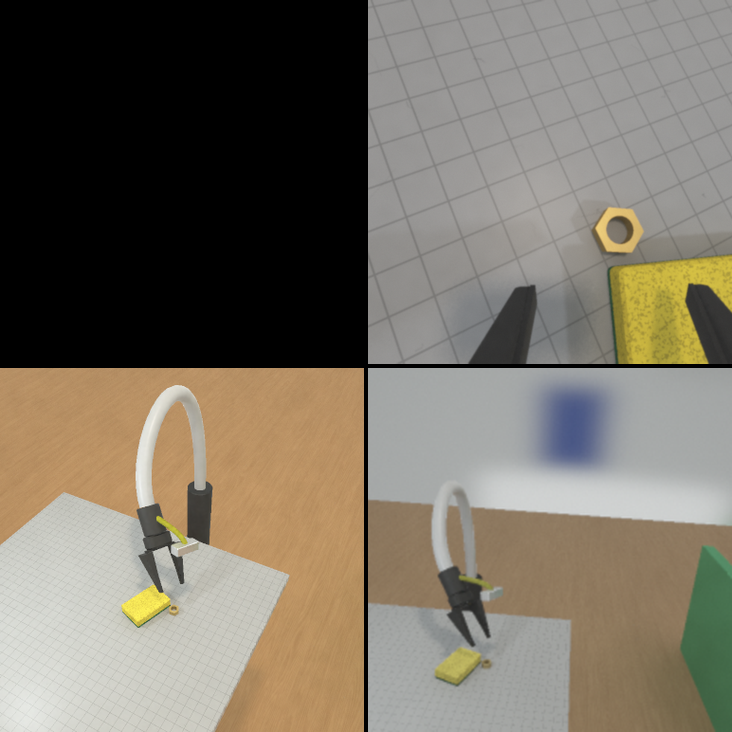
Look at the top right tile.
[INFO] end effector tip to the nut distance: 6.5 cm
